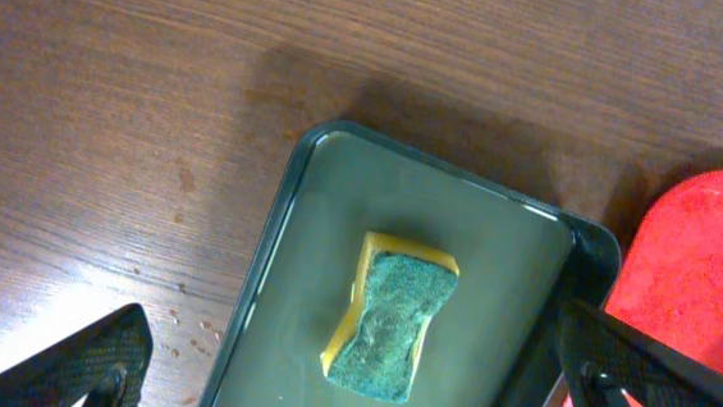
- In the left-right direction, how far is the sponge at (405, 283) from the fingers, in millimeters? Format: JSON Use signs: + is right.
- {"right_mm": 28}
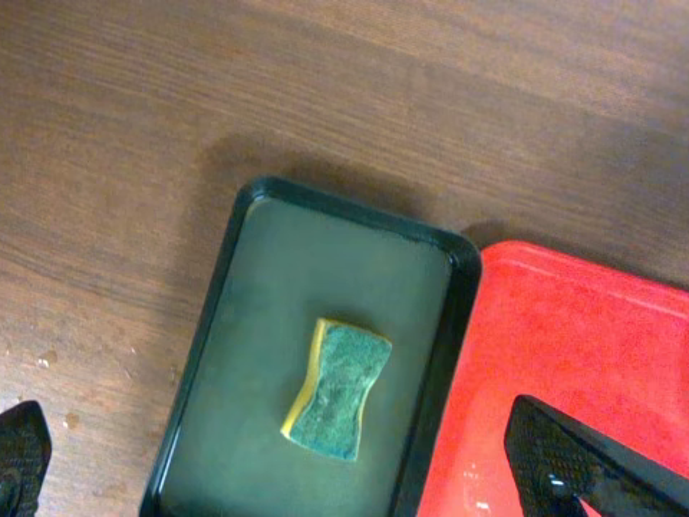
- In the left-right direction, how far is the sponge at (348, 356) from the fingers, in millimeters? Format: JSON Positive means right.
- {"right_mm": 50}
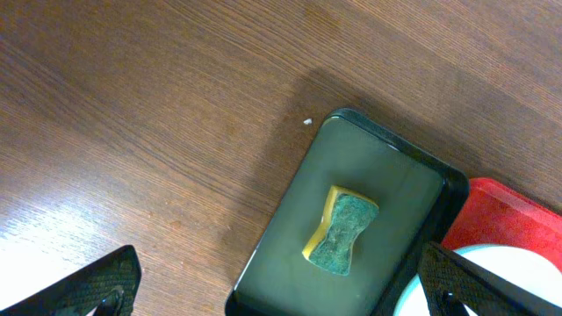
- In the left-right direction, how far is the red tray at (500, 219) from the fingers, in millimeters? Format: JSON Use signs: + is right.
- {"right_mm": 286}
